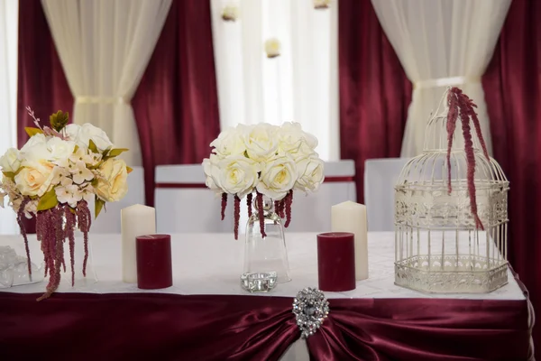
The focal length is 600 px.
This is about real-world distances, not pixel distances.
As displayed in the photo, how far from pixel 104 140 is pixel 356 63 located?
6.63ft

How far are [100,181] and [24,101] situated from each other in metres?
2.41

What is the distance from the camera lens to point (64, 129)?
120 centimetres

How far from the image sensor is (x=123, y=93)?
3.19 m

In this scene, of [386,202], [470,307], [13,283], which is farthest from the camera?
[386,202]

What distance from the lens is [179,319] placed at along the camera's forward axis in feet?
3.65

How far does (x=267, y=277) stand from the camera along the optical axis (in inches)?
46.4

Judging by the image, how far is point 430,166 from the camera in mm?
2236

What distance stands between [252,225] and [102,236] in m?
0.83

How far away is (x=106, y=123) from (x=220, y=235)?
5.18ft

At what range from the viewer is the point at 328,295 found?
43.9 inches

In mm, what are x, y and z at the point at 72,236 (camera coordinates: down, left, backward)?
(108, 381, -1159)

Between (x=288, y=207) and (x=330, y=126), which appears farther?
(x=330, y=126)

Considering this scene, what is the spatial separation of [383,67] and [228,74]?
0.80 m

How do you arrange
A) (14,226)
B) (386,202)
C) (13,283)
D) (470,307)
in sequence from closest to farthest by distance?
1. (470,307)
2. (13,283)
3. (386,202)
4. (14,226)

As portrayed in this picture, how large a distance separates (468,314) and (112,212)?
5.20 feet

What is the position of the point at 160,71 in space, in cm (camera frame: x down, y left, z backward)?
(-58, 59, -322)

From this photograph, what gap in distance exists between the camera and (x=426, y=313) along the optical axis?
41.6 inches

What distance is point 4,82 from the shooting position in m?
3.36

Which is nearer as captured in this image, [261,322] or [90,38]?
[261,322]

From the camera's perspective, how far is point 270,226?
4.02ft

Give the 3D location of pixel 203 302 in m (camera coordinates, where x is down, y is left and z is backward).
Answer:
(0.23, 0.12, -1.12)

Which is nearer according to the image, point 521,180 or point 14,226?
point 521,180
